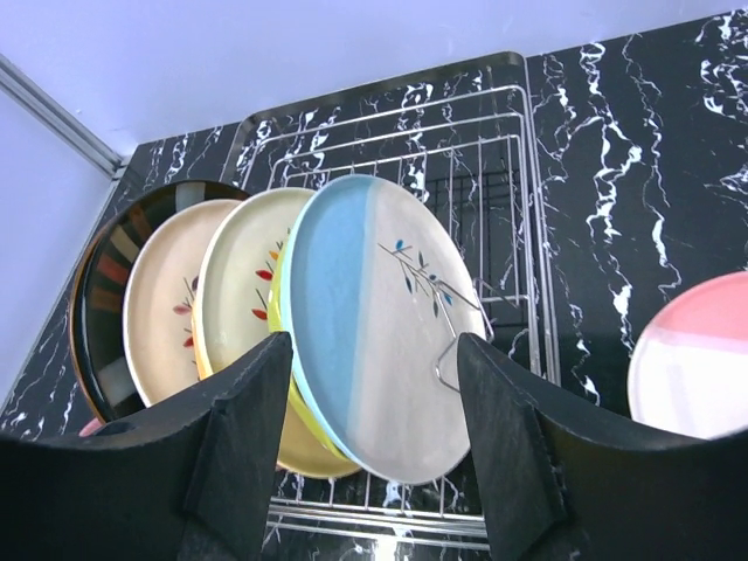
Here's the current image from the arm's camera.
(1) Work out how far the gripper fingertips are from the light blue plate at (362, 292). Measure in m. Leave out the unit.
Solution: 0.141
